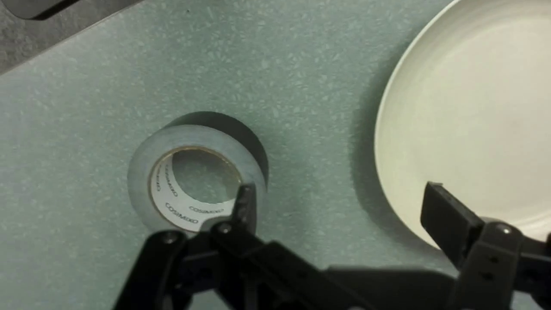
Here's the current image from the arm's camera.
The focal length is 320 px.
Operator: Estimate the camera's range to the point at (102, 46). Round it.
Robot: It's roughly 28 cm from the lens.
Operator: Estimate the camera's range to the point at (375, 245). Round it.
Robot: It's roughly 33 cm from the lens.
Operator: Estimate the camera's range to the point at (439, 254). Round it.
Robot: It's roughly 33 cm from the lens.
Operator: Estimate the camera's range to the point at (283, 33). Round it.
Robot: It's roughly 27 cm from the lens.
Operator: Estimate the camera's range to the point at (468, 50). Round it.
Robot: It's roughly 26 cm from the lens.
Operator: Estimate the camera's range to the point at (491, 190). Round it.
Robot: It's roughly 30 cm from the lens.
